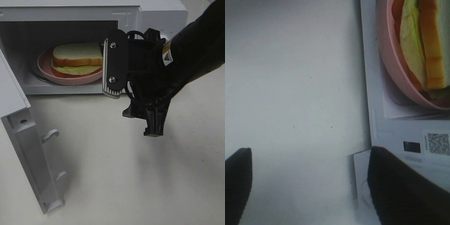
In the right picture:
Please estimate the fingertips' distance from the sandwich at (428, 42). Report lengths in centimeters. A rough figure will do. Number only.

26

